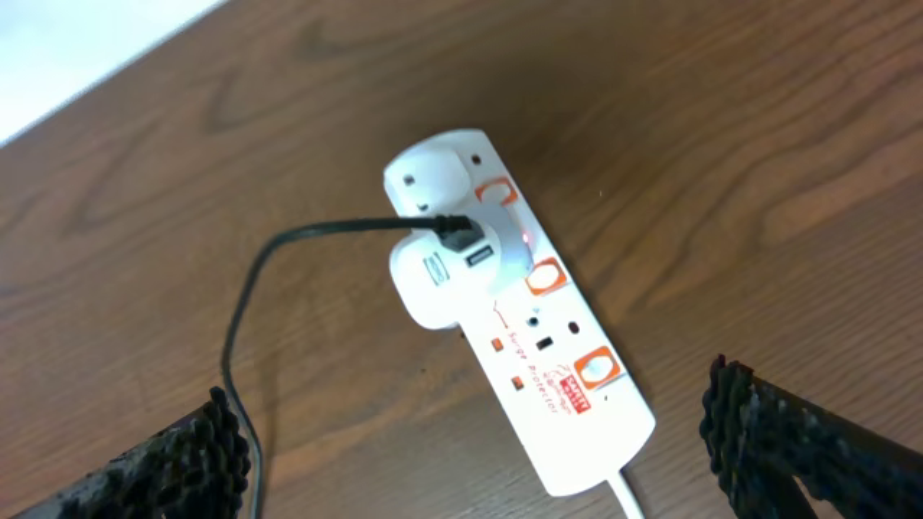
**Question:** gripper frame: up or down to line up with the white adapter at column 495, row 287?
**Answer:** down

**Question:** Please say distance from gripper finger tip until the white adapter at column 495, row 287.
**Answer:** ~13.3 centimetres

